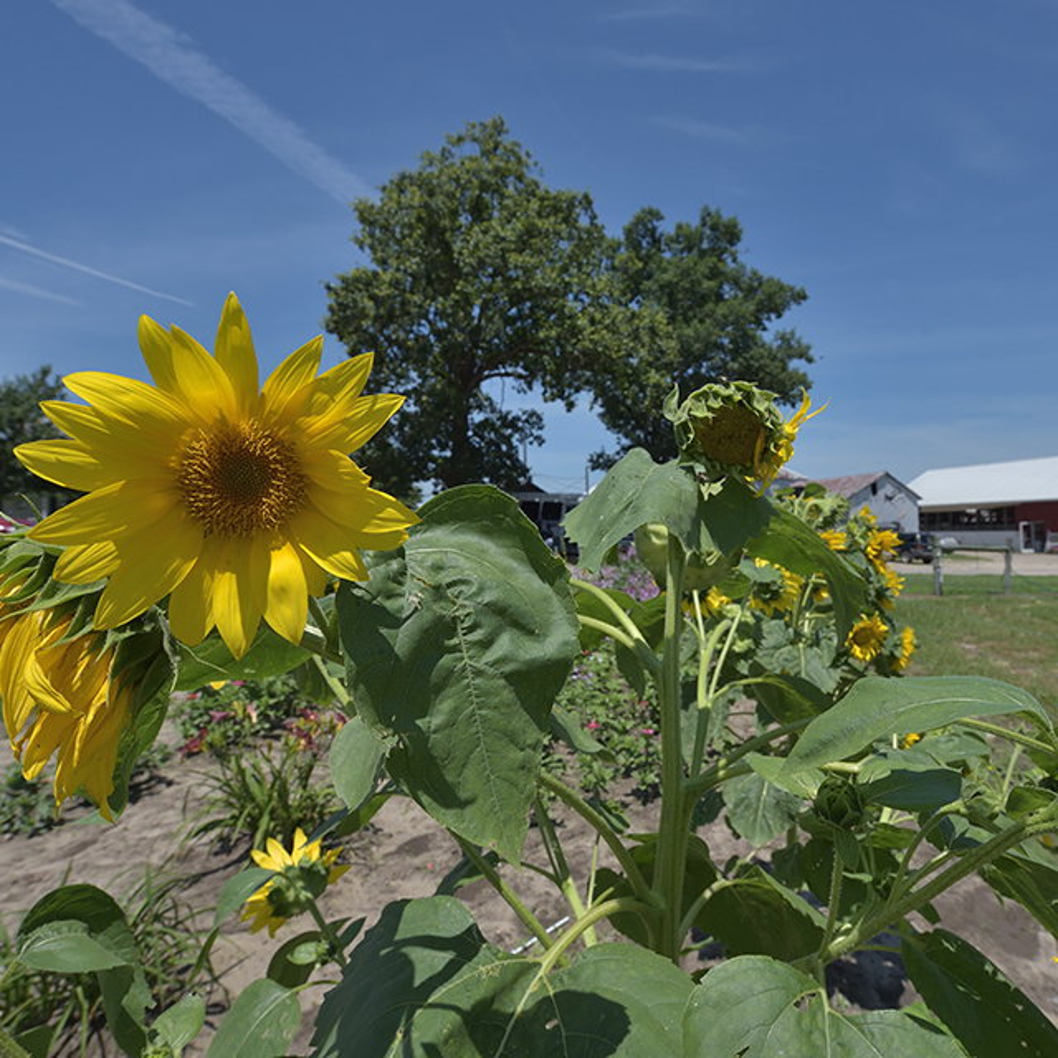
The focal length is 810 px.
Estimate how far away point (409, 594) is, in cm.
34.0
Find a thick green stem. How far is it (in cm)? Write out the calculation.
Position in the image: (670, 769)
Opposite edges: (670, 957), (673, 538)
Size in the image = √((673 - 670)² + (957 - 538)²) = 419 px
Real size ≈ 26.9 cm
Distance = focal length × real size / size in the image = 810 × 26.9 / 419 = 52.0 cm
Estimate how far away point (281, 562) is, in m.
0.35
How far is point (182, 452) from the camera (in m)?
0.36
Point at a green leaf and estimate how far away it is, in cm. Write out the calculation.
Position in the image: (463, 658)
Opposite edges: (460, 490), (470, 840)
Size in the image = √((470 - 460)² + (840 - 490)²) = 350 px
Real size ≈ 14.3 cm
Distance = focal length × real size / size in the image = 810 × 14.3 / 350 = 33.1 cm
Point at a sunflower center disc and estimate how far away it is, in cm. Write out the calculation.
Position in the image: (240, 480)
Opposite edges: (179, 471), (305, 488)
Size in the image = √((305 - 179)² + (488 - 471)²) = 127 px
Real size ≈ 5.8 cm
Distance = focal length × real size / size in the image = 810 × 5.8 / 127 = 37.0 cm
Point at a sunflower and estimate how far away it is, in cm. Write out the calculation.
Position in the image: (217, 483)
Opposite edges: (32, 470), (395, 500)
Size in the image = √((395 - 32)² + (500 - 470)²) = 364 px
Real size ≈ 16.0 cm
Distance = focal length × real size / size in the image = 810 × 16.0 / 364 = 35.6 cm
